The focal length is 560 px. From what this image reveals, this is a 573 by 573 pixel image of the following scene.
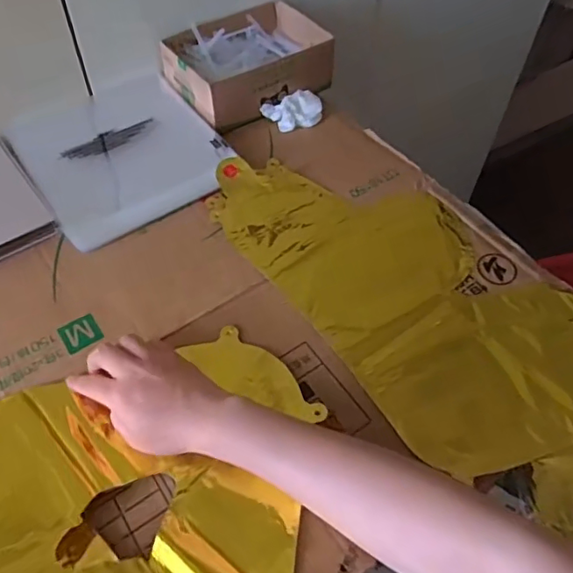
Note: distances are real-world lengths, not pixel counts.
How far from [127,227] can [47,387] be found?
0.191 meters

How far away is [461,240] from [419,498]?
311 mm

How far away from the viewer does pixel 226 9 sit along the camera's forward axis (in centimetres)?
74.6

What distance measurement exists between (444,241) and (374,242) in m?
0.072

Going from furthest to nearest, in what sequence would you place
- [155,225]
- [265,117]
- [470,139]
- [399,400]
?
[470,139] → [265,117] → [155,225] → [399,400]

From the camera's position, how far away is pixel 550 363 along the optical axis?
0.512 metres

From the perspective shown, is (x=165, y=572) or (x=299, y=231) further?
(x=299, y=231)

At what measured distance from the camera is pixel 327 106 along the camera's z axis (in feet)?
2.357

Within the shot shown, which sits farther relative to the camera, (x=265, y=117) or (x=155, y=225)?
(x=265, y=117)

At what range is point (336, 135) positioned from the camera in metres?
0.681

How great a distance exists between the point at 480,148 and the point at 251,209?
3.514ft

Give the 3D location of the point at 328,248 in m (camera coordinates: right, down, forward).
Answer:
(0.043, -0.040, 0.582)

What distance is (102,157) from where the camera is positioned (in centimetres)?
63.6

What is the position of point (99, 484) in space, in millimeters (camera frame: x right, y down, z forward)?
(-141, 149, 423)

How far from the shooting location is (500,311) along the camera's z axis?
53.9 centimetres

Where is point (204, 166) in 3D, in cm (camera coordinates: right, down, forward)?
(-9.3, -13.5, 62.8)

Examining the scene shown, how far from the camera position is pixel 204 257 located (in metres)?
0.566

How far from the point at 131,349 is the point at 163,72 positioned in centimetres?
41.5

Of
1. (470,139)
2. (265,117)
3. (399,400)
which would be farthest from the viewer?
(470,139)

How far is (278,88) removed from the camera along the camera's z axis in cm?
67.8

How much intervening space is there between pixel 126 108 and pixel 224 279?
31.8 cm

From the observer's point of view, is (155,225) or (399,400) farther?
(155,225)

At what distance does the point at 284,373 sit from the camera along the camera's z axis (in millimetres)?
485
